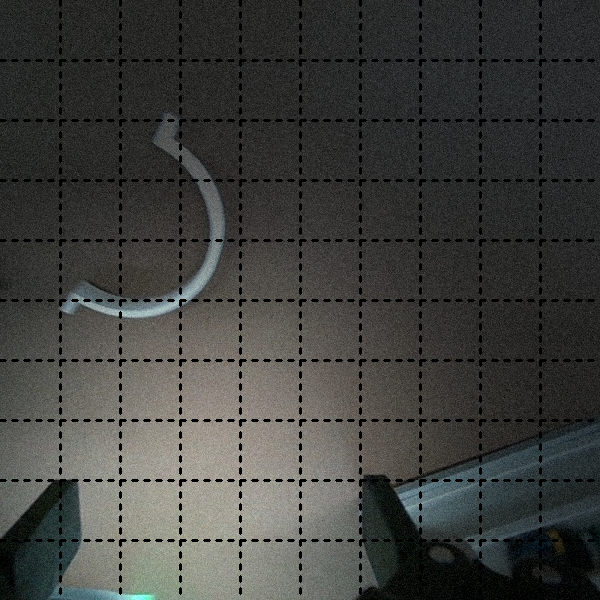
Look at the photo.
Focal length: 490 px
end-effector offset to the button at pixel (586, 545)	Right 29cm / down 16cm / forward 23cm.
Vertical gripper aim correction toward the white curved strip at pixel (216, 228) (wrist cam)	Up.
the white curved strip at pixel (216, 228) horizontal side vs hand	Left.
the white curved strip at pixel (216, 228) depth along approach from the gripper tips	24cm.
